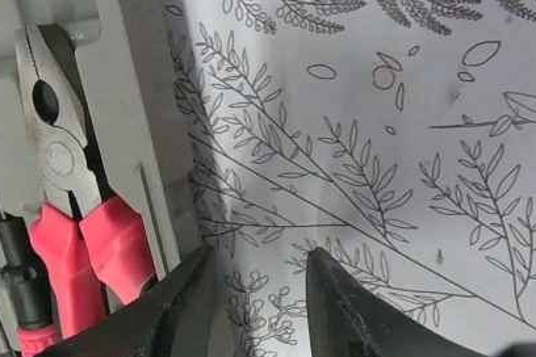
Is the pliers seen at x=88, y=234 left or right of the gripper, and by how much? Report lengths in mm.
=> Left: 51 mm
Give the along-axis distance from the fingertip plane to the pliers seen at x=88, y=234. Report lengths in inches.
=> 0.3 in
